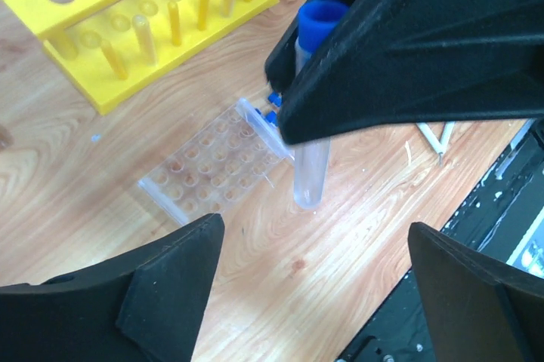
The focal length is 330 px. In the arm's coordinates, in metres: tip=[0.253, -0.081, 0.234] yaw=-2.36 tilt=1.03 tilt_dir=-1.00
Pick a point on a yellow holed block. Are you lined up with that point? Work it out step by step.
Yellow holed block: pixel (97, 86)
Spot straight below the gripper: (249, 223)
Offset right in the picture ≈ -0.153 m
Offset up in the picture ≈ 0.126 m
Picture right, in the arm's axes = (cos(yaw), sin(yaw)) = (cos(-2.36), sin(-2.36)) = (-0.710, -0.704)
Picture up, in the arm's axes = (-sin(yaw), cos(yaw)) = (0.704, -0.710)
Move = offset right * picture right + offset up * picture up = -0.153 * (-0.710, -0.704) + 0.126 * (0.704, -0.710) = (0.197, 0.018) m
Target = tip + move = (0.253, -0.081) + (0.197, 0.018) = (0.450, -0.063) m
Length of the move = sqrt(0.197^2 + 0.018^2) = 0.198 m
Lined up (within 0.02 m)? 0.198 >= 0.02, so no
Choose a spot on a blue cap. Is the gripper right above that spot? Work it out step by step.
Blue cap: pixel (319, 16)
Spot straight below the gripper: (249, 223)
Offset right in the picture ≈ -0.023 m, ignoring height (the point only appears right of the landing spot because of the viewpoint)
Offset up in the picture ≈ 0.052 m
Picture right, in the arm's axes = (cos(yaw), sin(yaw)) = (cos(-2.36), sin(-2.36)) = (-0.710, -0.704)
Picture up, in the arm's axes = (-sin(yaw), cos(yaw)) = (0.704, -0.710)
Move = offset right * picture right + offset up * picture up = -0.023 * (-0.710, -0.704) + 0.052 * (0.704, -0.710) = (0.053, -0.021) m
Target = tip + move = (0.253, -0.081) + (0.053, -0.021) = (0.306, -0.102) m
Length of the move = sqrt(0.053^2 + (-0.021)^2) = 0.057 m
Lined up (within 0.02 m)? 0.057 >= 0.02, so no
